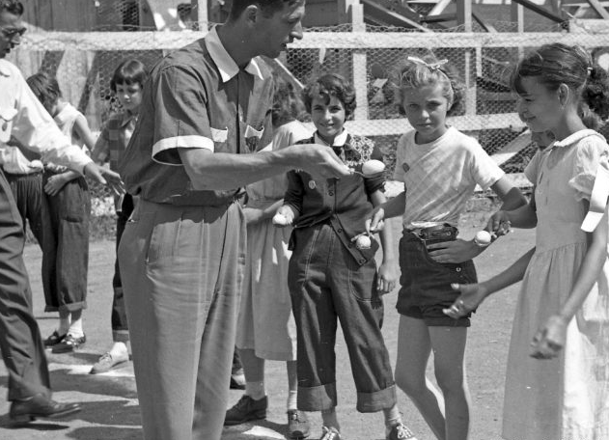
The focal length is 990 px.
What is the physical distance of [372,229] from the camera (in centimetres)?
421

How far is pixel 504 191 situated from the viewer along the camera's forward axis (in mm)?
4156

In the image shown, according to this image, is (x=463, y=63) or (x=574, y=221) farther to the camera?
(x=463, y=63)

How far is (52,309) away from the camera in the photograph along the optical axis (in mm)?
6774

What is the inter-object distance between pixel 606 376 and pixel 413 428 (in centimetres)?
187

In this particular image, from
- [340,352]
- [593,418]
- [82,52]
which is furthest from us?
[82,52]

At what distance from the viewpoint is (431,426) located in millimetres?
4296

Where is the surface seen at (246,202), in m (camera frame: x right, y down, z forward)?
(-0.33, -0.10, 5.71)

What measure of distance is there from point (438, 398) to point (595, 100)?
4.90 feet

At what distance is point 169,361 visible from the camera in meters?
3.37

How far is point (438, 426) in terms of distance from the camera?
4272 millimetres

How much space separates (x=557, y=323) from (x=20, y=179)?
15.6 feet

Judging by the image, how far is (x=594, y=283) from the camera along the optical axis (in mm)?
3140

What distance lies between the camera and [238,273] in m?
3.60

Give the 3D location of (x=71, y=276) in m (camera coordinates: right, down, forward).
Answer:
(-1.57, 0.38, 6.76)

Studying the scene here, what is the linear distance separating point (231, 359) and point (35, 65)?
26.5 ft

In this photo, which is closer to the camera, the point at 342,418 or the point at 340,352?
the point at 342,418

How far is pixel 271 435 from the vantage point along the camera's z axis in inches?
194

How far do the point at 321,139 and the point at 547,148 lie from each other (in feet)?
4.68

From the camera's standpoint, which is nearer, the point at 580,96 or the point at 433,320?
the point at 580,96

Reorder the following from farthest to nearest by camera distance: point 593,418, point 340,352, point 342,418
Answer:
1. point 340,352
2. point 342,418
3. point 593,418

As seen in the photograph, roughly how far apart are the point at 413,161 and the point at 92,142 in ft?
11.0

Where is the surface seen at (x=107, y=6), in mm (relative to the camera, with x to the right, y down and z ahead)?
(-3335, -3621, 16853)
